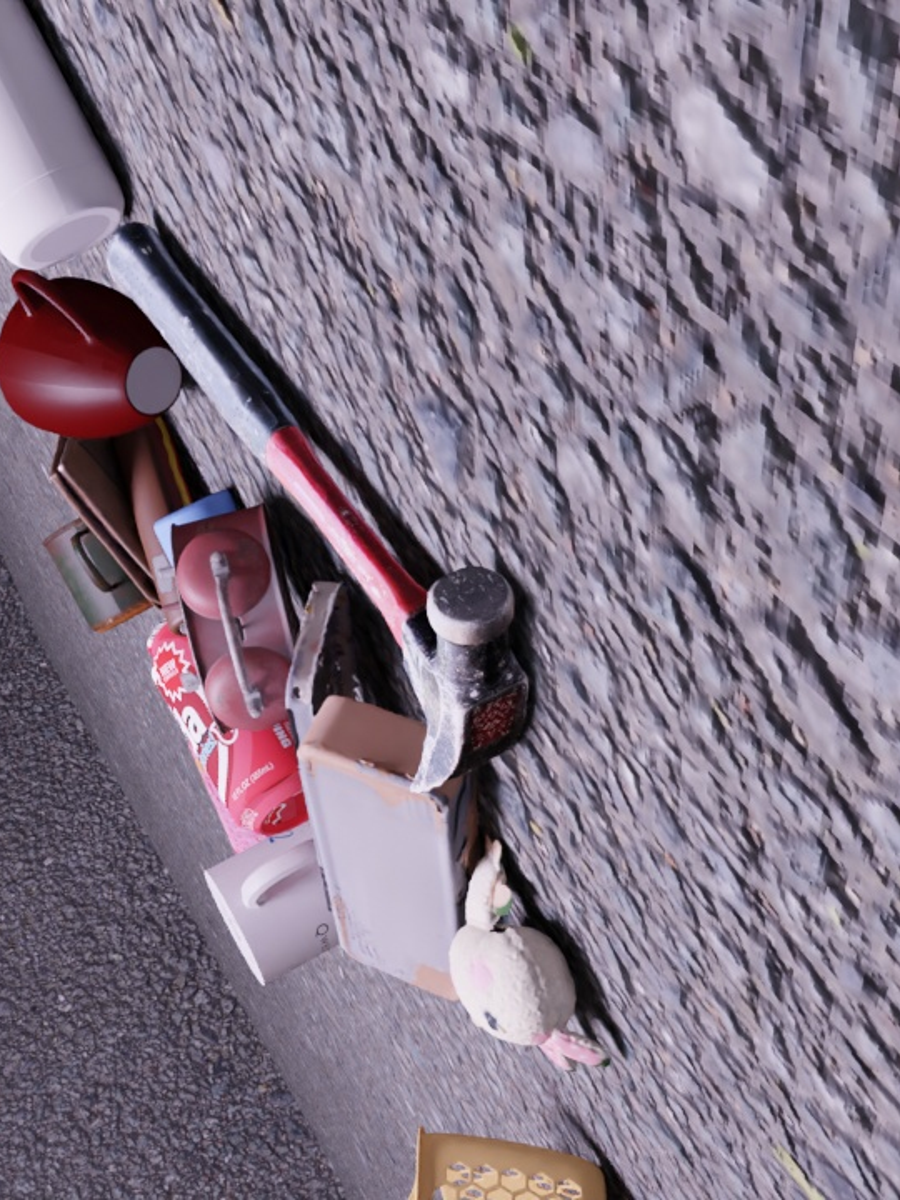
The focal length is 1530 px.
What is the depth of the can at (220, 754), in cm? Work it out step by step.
Edge pixels: (165, 626), (268, 838)
Physical size: about 14.6 cm
Apparent size = sqrt((268 - 165)^2 + (838 - 626)^2) = 236 px
Depth = focal length * physical size / apparent size = 1530 * 14.6 / 236 = 94.7 cm
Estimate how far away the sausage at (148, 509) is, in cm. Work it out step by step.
Edge pixels: (148, 427), (180, 632)
Physical size: about 12.5 cm
Apparent size = sqrt((180 - 148)^2 + (632 - 427)^2) = 207 px
Depth = focal length * physical size / apparent size = 1530 * 12.5 / 207 = 92.4 cm
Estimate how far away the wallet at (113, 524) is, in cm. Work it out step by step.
Edge pixels: (108, 439), (144, 597)
Physical size: about 10.2 cm
Apparent size = sqrt((144 - 108)^2 + (597 - 439)^2) = 162 px
Depth = focal length * physical size / apparent size = 1530 * 10.2 / 162 = 96.3 cm
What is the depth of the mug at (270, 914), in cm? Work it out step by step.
Edge pixels: (253, 845), (308, 962)
Physical size: about 8.3 cm
Apparent size = sqrt((308 - 253)^2 + (962 - 845)^2) = 129 px
Depth = focal length * physical size / apparent size = 1530 * 8.3 / 129 = 98.4 cm
